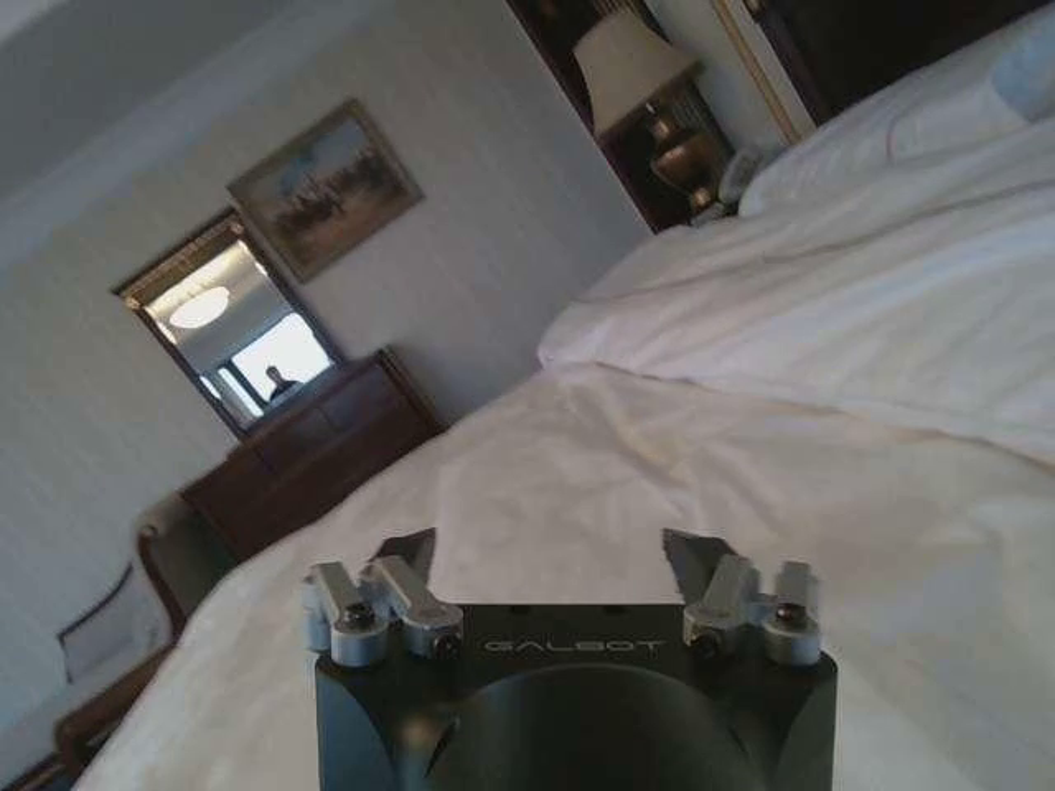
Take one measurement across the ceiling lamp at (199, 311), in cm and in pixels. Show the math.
Real size ≈ 31.2 cm
Edge pixels: (177, 326), (228, 292)
Apparent size = √((228 - 177)² + (326 - 292)²) = 61 px
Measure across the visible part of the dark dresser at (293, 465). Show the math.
Real size ≈ 115.2 cm
Edge pixels: (210, 525), (410, 382)
Apparent size = √((410 - 210)² + (525 - 382)²) = 246 px
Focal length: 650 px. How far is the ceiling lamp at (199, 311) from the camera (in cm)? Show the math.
Depth = focal length · real size / apparent size = 650 · 31.2 / 61 = 332.5 cm
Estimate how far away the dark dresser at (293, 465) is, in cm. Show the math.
Depth = focal length · real size / apparent size = 650 · 115.2 / 246 = 304.4 cm
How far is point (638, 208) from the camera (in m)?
3.511
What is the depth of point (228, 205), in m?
3.292
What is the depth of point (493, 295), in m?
3.534
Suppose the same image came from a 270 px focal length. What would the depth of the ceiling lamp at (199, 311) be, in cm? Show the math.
Depth = focal length · real size / apparent size = 270 · 31.2 / 61 = 138.1 cm
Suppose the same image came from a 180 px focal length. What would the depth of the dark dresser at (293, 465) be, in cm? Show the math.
Depth = focal length · real size / apparent size = 180 · 115.2 / 246 = 84.3 cm
